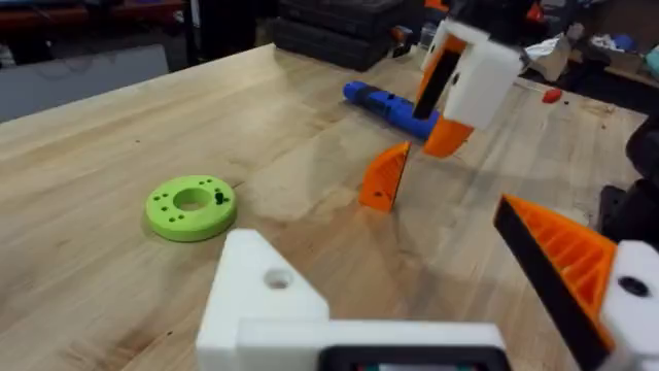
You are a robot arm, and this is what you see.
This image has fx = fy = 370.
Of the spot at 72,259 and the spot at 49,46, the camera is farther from the spot at 49,46.
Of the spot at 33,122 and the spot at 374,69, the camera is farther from the spot at 374,69.
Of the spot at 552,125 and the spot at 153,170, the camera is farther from the spot at 552,125.
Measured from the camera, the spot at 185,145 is 504 millimeters away.
